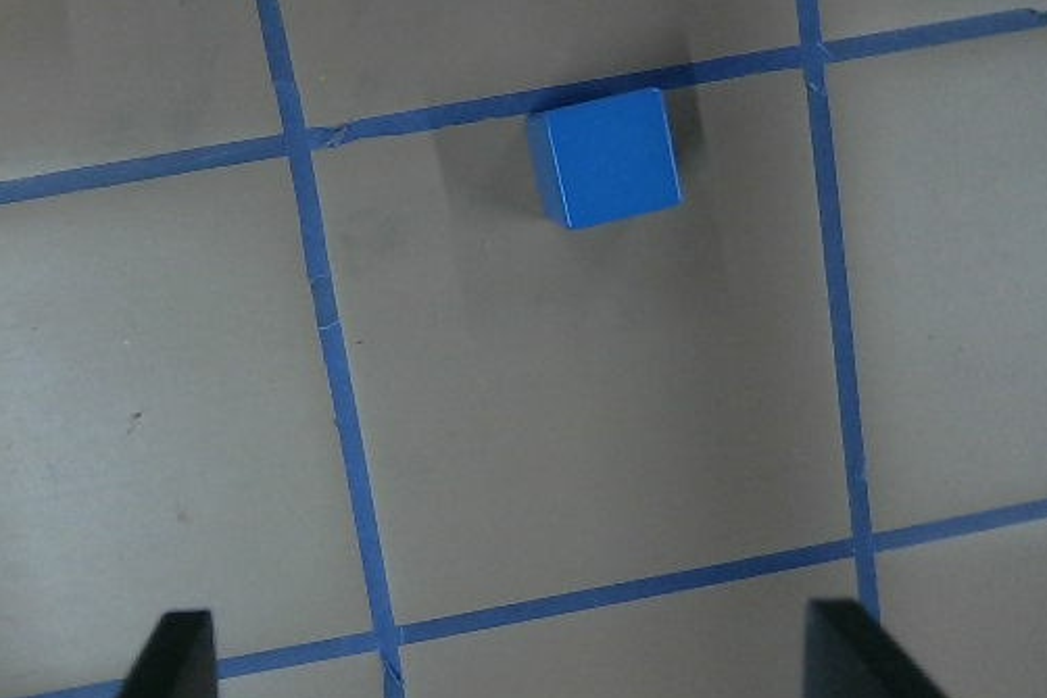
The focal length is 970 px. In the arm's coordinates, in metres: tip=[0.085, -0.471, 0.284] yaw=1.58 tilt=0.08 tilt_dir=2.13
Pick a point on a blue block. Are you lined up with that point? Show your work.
Blue block: at (605, 167)
Spot straight below the gripper: (418, 358)
Gap right in the image ≈ 0.076 m
Gap up in the image ≈ 0.084 m
Image right, in the arm's axes = (cos(yaw), sin(yaw)) = (cos(1.58), sin(1.58)) = (-0.009, 1.000)
Image up, in the arm's axes = (-sin(yaw), cos(yaw)) = (-1.000, -0.009)
Move = gap right * image right + gap up * image up = 0.076 * (-0.009, 1.000) + 0.084 * (-1.000, -0.009) = (-0.085, 0.075) m
Goal = tip + move = (0.085, -0.471) + (-0.085, 0.075) = (0.000, -0.396) m
Length of the move = sqrt((-0.085)^2 + 0.075^2) = 0.113 m
Lined up (within 0.02 m)? 0.113 >= 0.02, so no
